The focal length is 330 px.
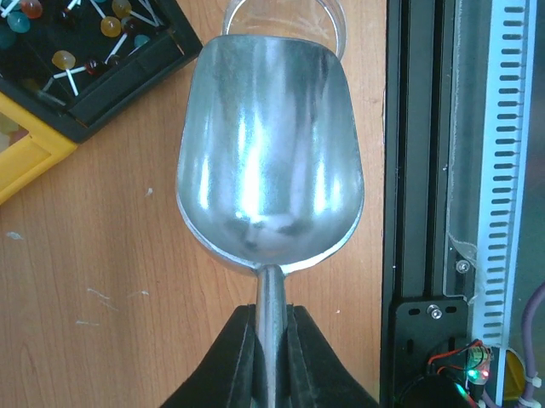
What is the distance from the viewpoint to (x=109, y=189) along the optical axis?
0.926 ft

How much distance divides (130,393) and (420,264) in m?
0.294

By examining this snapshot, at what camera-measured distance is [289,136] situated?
118 millimetres

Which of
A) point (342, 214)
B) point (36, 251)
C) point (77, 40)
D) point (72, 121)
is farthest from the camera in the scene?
point (36, 251)

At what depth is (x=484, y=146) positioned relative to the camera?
29.5cm

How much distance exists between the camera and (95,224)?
0.936 ft

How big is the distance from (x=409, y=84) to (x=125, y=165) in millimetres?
252

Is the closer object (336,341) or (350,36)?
(350,36)

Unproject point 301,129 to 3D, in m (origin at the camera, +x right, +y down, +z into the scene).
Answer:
(0.012, -0.027, 0.119)

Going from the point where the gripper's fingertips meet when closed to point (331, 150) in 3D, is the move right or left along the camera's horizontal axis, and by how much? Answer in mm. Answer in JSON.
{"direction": "right", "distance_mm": 21}

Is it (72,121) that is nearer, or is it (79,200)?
(72,121)

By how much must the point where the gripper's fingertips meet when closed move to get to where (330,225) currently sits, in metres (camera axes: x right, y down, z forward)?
(0.019, -0.028, 0.011)

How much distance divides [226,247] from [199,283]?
0.211 metres

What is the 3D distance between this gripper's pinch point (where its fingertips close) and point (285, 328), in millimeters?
20

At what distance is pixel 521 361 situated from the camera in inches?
12.73

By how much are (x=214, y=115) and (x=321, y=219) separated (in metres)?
0.053

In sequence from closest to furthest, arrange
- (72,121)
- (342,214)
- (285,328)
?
(285,328) < (342,214) < (72,121)

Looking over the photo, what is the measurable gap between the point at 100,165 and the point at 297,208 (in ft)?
0.758

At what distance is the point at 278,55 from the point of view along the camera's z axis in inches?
5.04

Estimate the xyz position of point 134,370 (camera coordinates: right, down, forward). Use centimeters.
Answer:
(-12.3, 15.1, 30.3)

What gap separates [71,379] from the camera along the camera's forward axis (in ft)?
0.990

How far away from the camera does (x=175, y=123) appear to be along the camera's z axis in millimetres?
278

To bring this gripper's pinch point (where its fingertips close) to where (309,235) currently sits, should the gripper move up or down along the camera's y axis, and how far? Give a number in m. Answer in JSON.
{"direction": "up", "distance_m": 0.025}

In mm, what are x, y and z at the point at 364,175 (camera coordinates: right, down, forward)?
(84, -26, 291)

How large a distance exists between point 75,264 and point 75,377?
10.7 cm

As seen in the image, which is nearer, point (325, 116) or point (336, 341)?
point (325, 116)

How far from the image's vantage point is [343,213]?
0.356 ft
